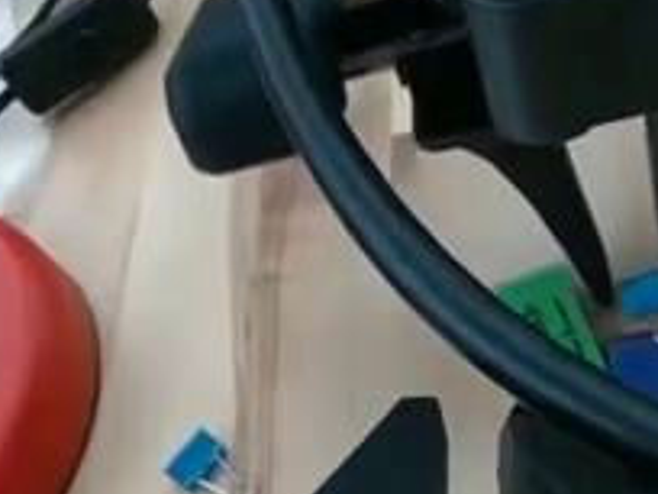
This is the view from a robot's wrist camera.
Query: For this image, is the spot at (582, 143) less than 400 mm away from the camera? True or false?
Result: True
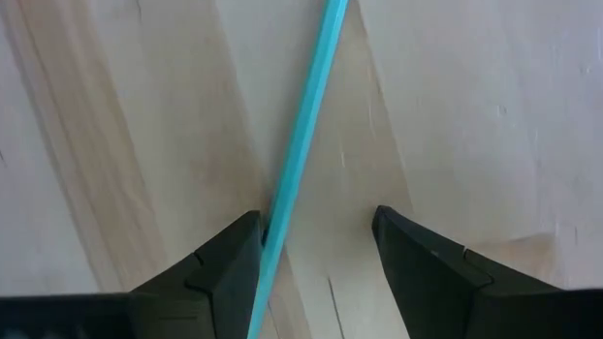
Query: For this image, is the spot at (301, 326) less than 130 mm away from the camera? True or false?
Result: True
